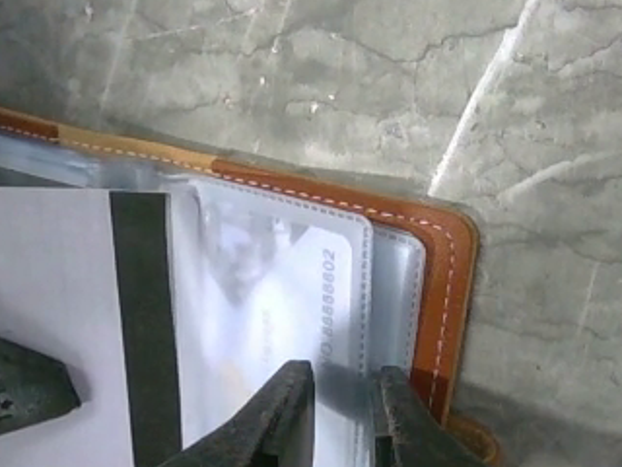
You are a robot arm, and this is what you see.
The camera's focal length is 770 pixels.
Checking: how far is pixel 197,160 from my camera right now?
16.6 cm
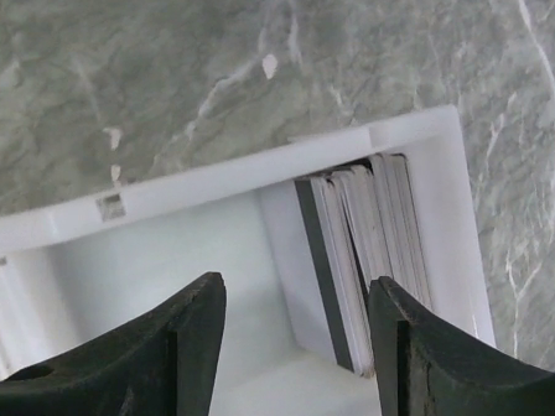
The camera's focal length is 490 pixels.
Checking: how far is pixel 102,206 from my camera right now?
14.1 cm
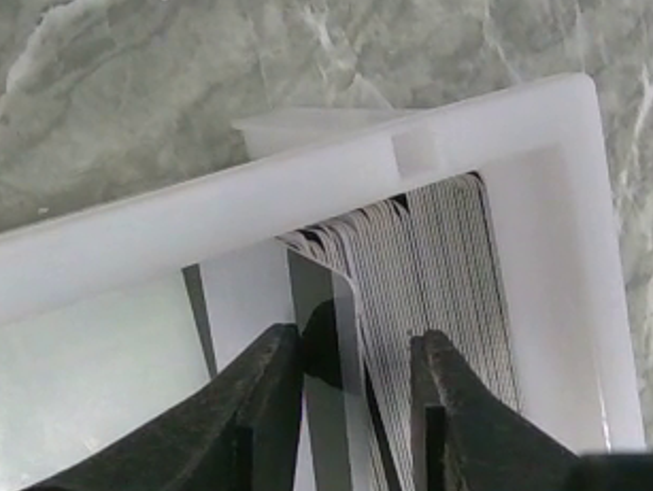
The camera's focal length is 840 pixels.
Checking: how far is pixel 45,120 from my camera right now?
17.9 cm
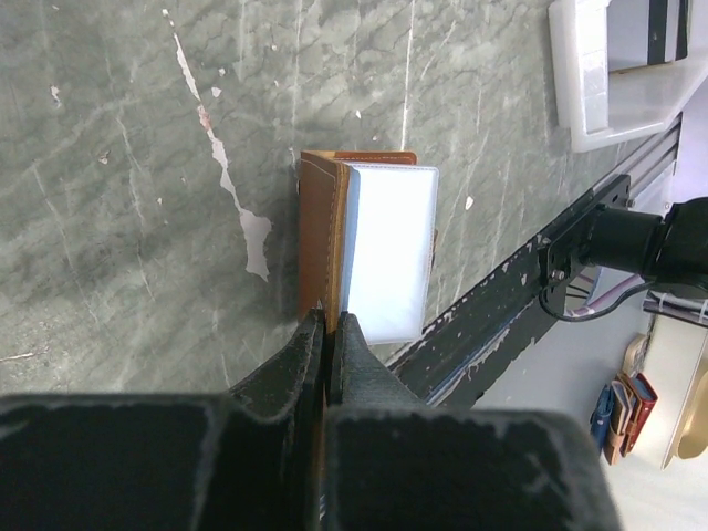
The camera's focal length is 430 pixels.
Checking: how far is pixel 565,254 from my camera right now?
43.6 cm
